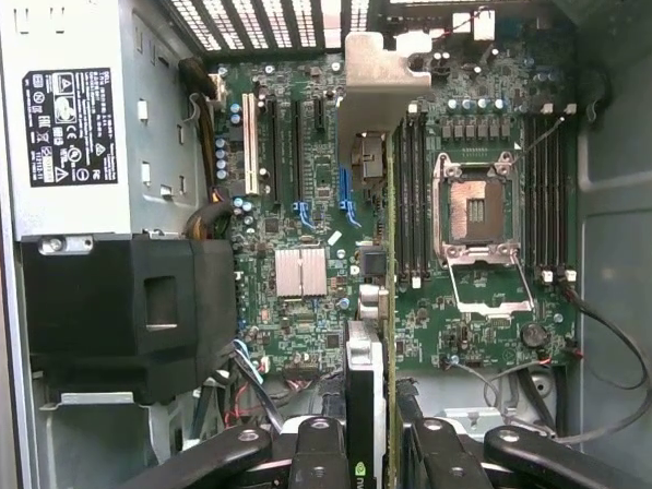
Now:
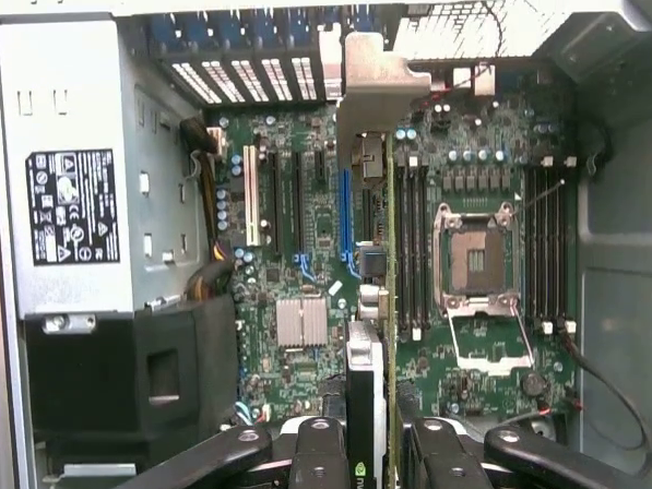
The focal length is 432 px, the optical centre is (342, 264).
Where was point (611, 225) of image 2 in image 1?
[610, 171]
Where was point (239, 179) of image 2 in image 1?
[238, 128]
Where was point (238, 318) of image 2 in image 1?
[237, 268]
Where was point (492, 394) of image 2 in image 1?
[492, 346]
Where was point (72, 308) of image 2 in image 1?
[69, 230]
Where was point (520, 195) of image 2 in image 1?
[520, 145]
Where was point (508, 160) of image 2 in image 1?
[507, 110]
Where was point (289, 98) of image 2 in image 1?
[289, 46]
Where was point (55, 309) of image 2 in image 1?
[52, 231]
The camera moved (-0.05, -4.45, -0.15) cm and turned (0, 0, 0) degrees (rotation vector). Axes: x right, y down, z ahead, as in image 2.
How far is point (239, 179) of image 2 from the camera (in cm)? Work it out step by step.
Match in image 1: (238, 128)
Lens distortion: small
With the camera's turn undone = (238, 128) rotated by (0, 0, 0) degrees = (238, 128)
Shift in y = 128 − 179 = -51 px
Pixels from centre = 128 − 264 = -136 px
Depth = (focal length × move down − pixels from centre × move ahead) ÷ shift = (432 × (-4.45) − (-136) × (-0.15)) ÷ (-51) = (-1922.4 − 20.4) ÷ (-51) = -1942.8 ÷ (-51) = 38.1 cm
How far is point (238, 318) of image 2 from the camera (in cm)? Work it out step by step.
Match in image 1: (237, 268)
Lens distortion: small
With the camera's turn undone = (237, 268) rotated by (0, 0, 0) degrees = (237, 268)
Shift in y = 268 − 318 = -50 px
Pixels from centre = 268 − 264 = 4 px
Depth = (focal length × move down − pixels from centre × move ahead) ÷ shift = (432 × (-4.45) − 4 × (-0.15)) ÷ (-50) = (-1922.4 − (-0.6)) ÷ (-50) = -1921.8 ÷ (-50) = 38.4 cm
